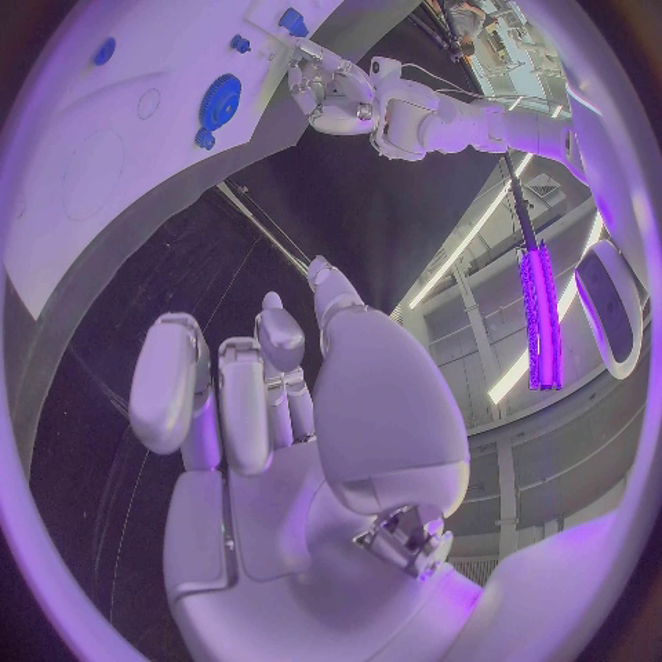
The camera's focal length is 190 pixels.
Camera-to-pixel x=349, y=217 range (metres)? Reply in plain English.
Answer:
1.091m, roughly.
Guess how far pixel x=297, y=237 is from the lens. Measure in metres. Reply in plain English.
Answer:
The camera is 1.114m from pixel x=297, y=237.
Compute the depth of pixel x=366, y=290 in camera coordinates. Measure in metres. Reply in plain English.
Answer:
1.417m, roughly.
